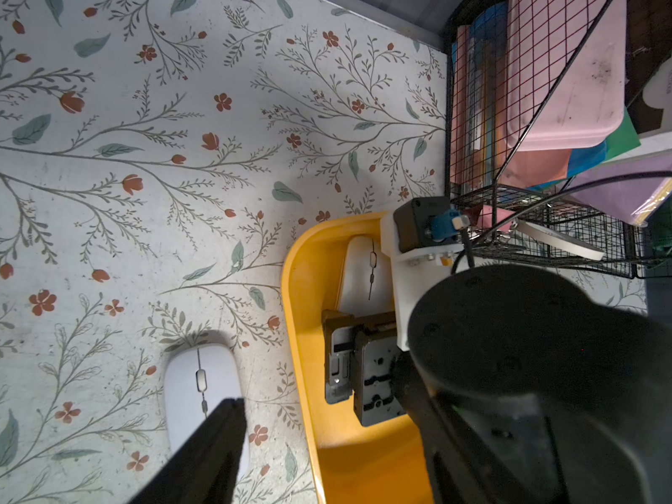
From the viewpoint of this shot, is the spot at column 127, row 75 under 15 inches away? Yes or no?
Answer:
Yes.
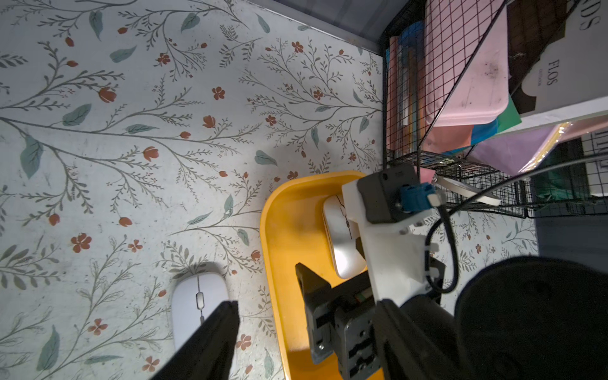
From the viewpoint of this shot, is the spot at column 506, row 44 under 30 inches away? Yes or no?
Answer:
Yes.
